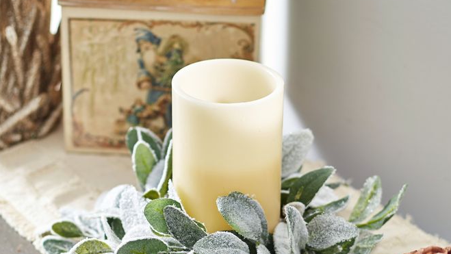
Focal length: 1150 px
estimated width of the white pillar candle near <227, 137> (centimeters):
7.4
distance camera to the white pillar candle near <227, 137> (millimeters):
773
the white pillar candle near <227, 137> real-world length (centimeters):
11.8
